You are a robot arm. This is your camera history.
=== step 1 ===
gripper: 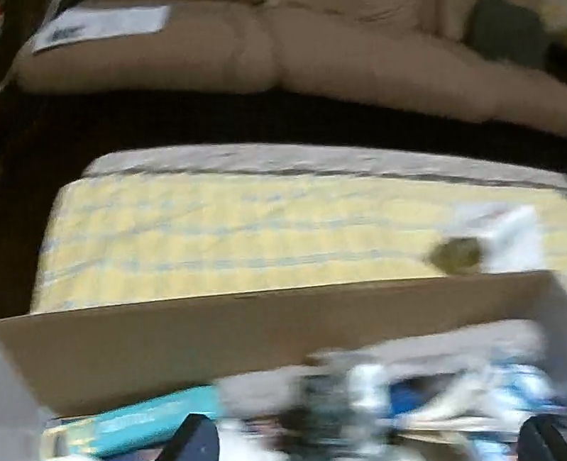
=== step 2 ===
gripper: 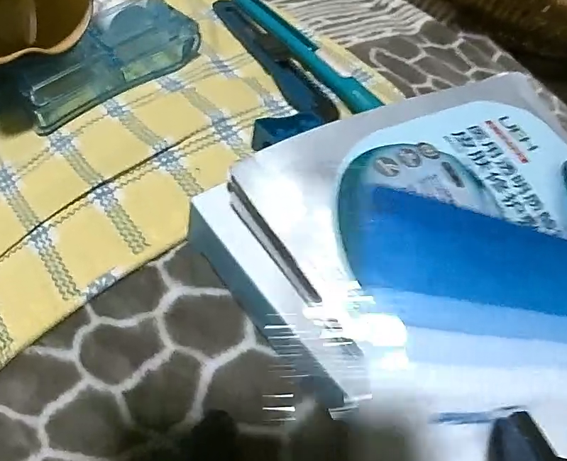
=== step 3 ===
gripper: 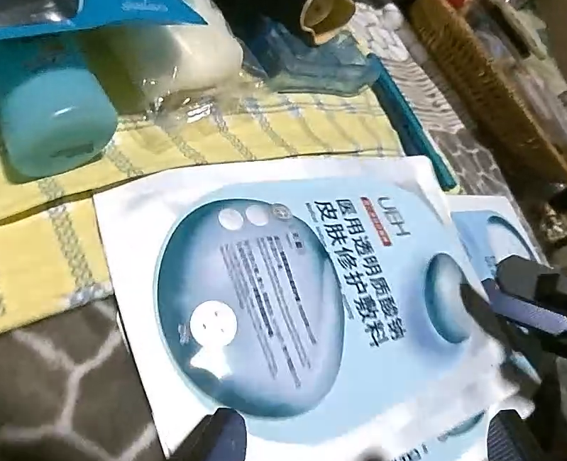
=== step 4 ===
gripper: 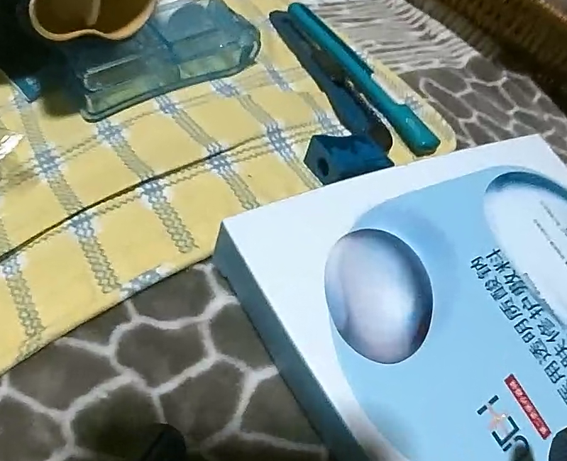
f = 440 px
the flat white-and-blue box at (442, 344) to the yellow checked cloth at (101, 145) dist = 14.8 cm.
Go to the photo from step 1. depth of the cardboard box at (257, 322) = 24.3 cm.
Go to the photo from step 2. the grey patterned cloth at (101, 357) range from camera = 12.4 cm.
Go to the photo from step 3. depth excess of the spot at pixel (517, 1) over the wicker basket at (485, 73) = 18.1 cm.
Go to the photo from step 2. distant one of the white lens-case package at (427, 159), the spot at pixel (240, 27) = The spot at pixel (240, 27).
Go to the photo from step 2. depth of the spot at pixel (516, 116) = 17.8 cm.
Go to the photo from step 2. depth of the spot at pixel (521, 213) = 14.7 cm.
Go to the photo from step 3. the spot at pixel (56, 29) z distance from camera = 10.7 cm.
